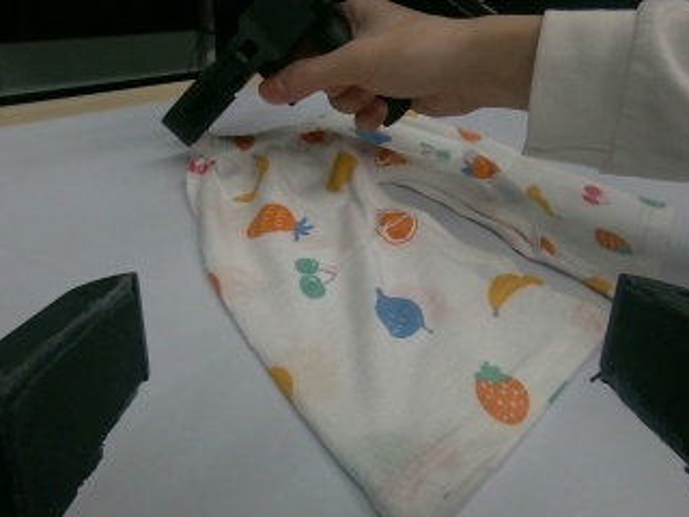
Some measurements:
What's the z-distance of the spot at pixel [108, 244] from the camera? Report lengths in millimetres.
Roughly 247 mm from the viewpoint.
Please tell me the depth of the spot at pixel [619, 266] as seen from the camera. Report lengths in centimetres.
The spot at pixel [619, 266] sits about 29.2 cm away.
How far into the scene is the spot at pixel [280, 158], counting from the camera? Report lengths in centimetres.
The depth is 32.6 cm.
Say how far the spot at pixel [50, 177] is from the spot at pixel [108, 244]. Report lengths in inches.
Approximately 3.4 in.
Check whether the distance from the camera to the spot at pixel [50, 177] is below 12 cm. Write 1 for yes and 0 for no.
0
